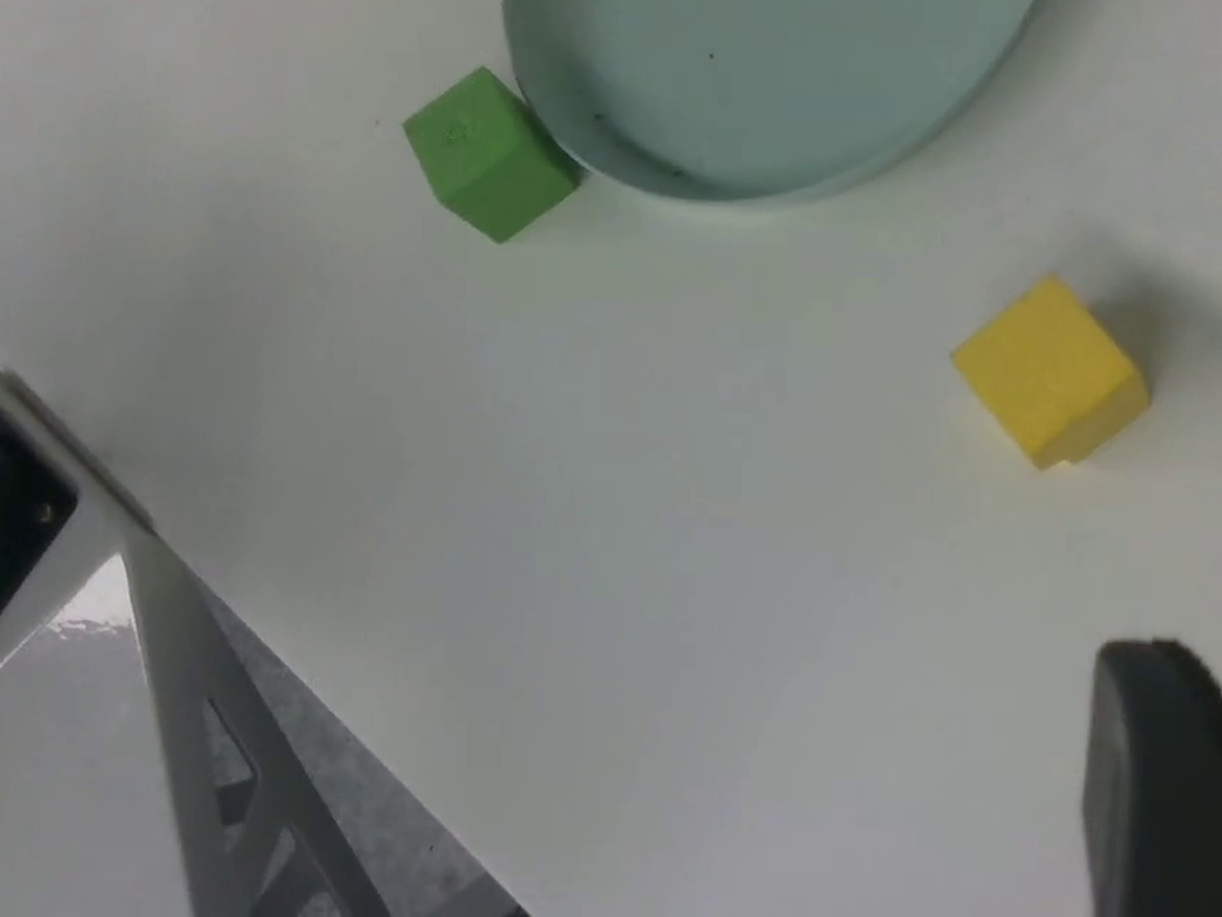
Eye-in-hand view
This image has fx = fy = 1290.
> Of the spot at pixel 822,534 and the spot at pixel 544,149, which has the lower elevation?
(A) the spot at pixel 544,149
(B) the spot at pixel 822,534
B
